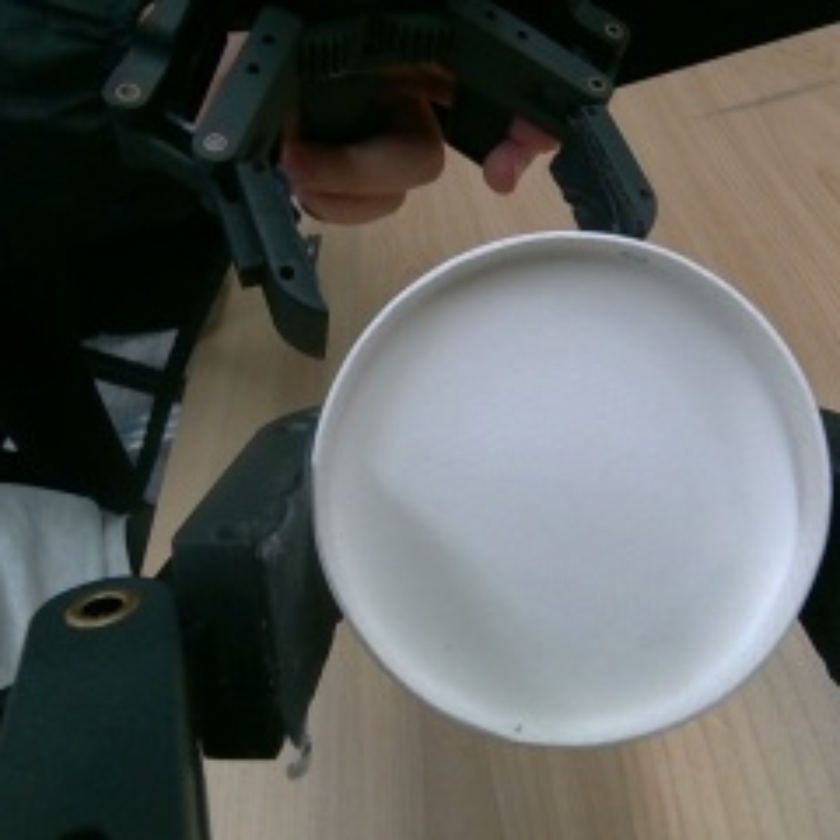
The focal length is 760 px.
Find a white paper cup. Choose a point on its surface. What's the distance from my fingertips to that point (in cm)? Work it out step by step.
Where the fingertips would meet: pixel (559, 463), depth: about 11.2 cm
White paper cup: pixel (572, 477), depth: about 8.3 cm
Forward = object depth - fingertip depth = 8.3 - 11.2 = -2.9 cm
Right of the fingertips: about -0.1 cm
Down from the fingertips: about 0.0 cm
Distance = sqrt(forward^2 + right^2 + down^2) = sqrt((-2.9)^2 + (-0.1)^2 + 0.0^2) = 2.9 cm
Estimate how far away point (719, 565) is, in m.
0.08
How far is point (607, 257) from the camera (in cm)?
8.3
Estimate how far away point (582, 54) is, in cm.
20.9
